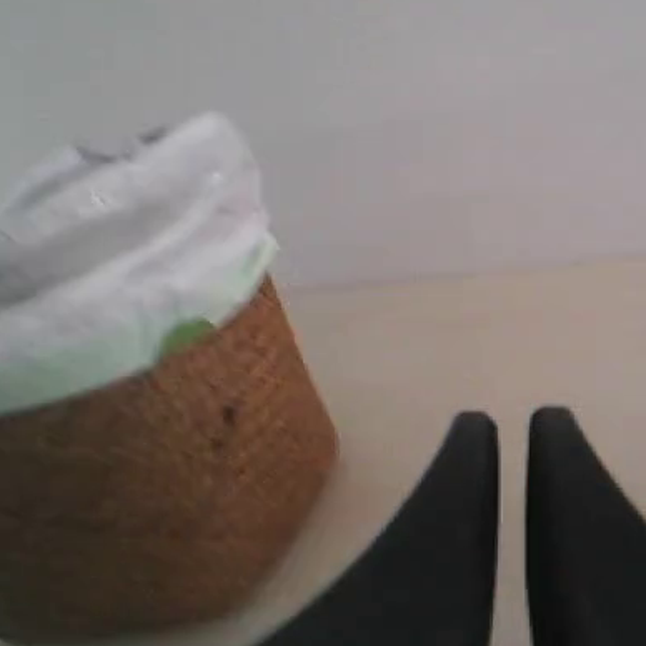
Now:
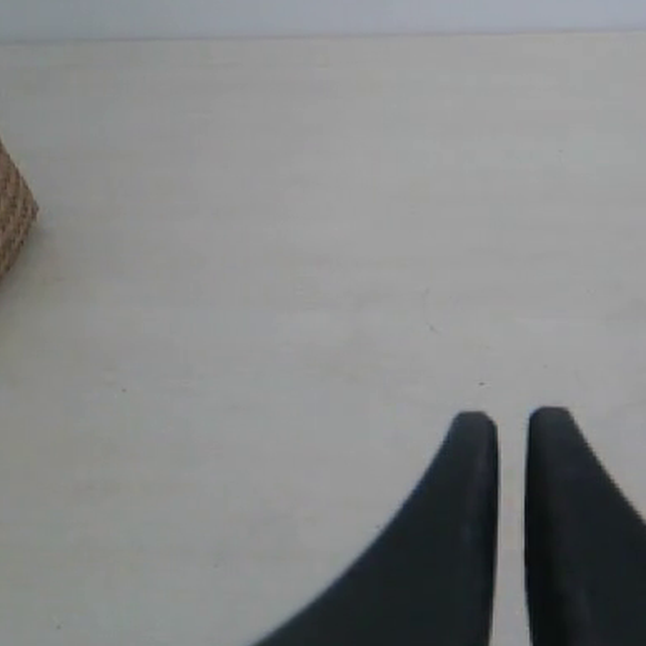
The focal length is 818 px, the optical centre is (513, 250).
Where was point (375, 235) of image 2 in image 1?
[638, 468]
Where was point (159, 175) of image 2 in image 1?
[439, 413]
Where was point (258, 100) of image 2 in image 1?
[519, 335]
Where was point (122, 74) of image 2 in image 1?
[404, 319]
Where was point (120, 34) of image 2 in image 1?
[401, 283]
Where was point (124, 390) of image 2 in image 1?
hidden
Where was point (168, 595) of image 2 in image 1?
out of view
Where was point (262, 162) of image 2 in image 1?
[526, 395]
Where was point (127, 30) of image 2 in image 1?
[406, 280]
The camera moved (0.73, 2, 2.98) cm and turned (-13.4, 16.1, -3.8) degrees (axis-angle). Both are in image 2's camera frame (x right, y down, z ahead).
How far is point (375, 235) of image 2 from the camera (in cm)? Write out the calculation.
In image 1: (638, 468)
Lens distortion: small
Without the rotation = (638, 468) rotated by (13.4, -16.1, 3.8) degrees = (397, 270)
Parallax in y = 270 - 235 = 35 px
Pixels from centre = 270 - 250 = 20 px
Depth = (focal length * move down - pixels from centre * move ahead) / parallax = (818 * 2 - 20 * 2.98) / 35 = (1636 - 59.6) / 35 = 1576.4 / 35 = 45.0 cm
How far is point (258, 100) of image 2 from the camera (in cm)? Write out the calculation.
In image 1: (519, 335)
Lens distortion: small
Without the rotation = (519, 335) rotated by (13.4, -16.1, 3.8) degrees = (283, 133)
Parallax in y = 133 - 100 = 33 px
Pixels from centre = 133 - 250 = -117 px
Depth = (focal length * move down - pixels from centre * move ahead) / parallax = (818 * 2 - (-117) * 2.98) / 33 = (1636 - (-348.66)) / 33 = 1984.66 / 33 = 60.1 cm
